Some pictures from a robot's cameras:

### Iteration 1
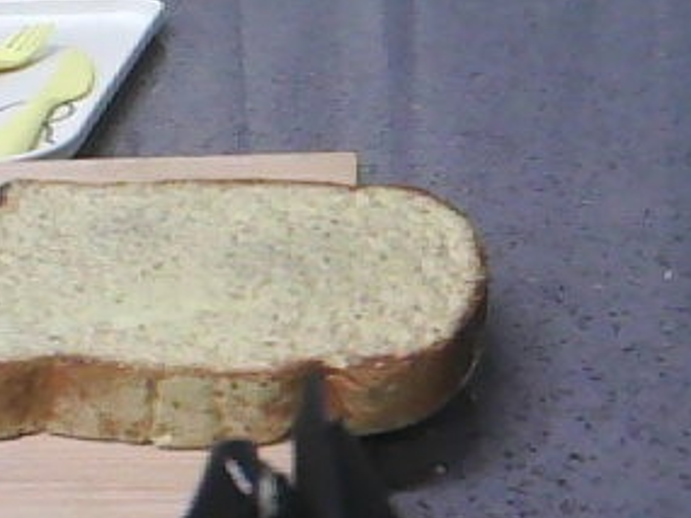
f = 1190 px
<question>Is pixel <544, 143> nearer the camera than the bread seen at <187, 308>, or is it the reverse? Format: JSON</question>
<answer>{"result": "bread seen at <187, 308>"}</answer>

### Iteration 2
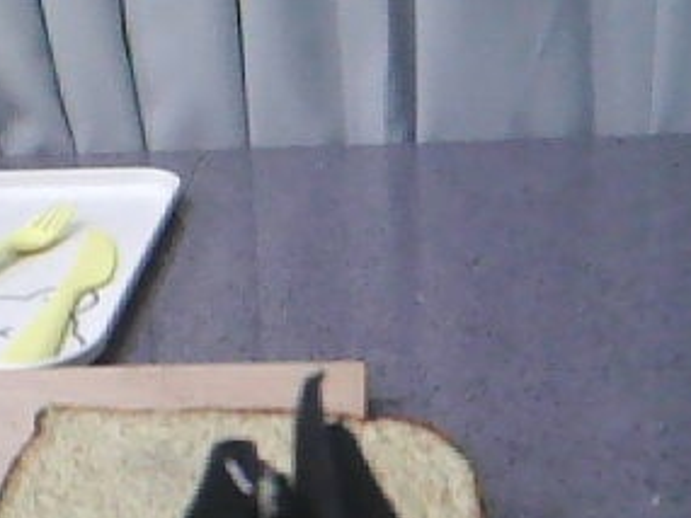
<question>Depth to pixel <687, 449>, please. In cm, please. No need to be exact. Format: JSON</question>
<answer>{"result_cm": 43}</answer>
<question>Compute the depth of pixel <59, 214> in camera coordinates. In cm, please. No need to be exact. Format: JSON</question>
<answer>{"result_cm": 65}</answer>
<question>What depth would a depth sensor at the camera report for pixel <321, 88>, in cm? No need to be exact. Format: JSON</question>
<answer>{"result_cm": 79}</answer>
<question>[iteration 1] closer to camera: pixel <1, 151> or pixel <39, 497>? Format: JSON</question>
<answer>{"result": "pixel <39, 497>"}</answer>
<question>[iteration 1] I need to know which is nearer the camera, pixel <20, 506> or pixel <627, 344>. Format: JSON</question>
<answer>{"result": "pixel <20, 506>"}</answer>
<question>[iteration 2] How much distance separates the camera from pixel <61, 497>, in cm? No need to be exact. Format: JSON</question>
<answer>{"result_cm": 35}</answer>
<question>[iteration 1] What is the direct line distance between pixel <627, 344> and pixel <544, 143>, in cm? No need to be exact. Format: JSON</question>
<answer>{"result_cm": 16}</answer>
